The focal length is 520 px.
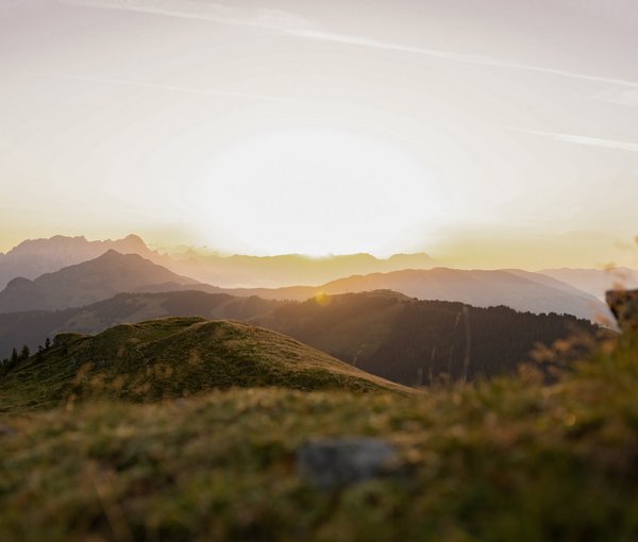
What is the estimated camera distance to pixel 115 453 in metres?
8.74

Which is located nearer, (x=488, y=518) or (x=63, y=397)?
(x=488, y=518)

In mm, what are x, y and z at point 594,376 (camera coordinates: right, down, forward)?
(4124, 1581, 7820)

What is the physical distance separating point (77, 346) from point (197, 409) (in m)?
59.4

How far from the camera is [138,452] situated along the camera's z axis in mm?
8438

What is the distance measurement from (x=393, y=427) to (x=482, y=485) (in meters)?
2.36

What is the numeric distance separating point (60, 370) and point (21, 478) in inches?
2104

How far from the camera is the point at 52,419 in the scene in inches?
455

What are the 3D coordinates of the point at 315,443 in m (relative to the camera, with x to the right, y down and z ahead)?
(-0.05, 2.38, 7.22)

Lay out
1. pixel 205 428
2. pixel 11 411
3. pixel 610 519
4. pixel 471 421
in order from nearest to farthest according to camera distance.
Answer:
1. pixel 610 519
2. pixel 471 421
3. pixel 205 428
4. pixel 11 411

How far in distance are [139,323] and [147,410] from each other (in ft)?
193

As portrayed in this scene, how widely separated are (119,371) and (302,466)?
44660mm

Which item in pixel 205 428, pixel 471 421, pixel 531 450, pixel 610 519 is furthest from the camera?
pixel 205 428

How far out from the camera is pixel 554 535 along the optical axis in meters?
5.09

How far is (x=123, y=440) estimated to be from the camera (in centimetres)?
897

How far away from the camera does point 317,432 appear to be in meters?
8.10

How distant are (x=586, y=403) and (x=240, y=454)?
193 inches

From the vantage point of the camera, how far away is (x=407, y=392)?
43.7 meters

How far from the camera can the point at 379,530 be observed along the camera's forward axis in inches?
207

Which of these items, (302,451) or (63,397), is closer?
(302,451)

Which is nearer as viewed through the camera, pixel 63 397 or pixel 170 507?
pixel 170 507

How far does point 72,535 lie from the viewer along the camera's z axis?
6219mm

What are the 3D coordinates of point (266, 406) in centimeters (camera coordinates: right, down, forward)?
(-104, 267, 1030)
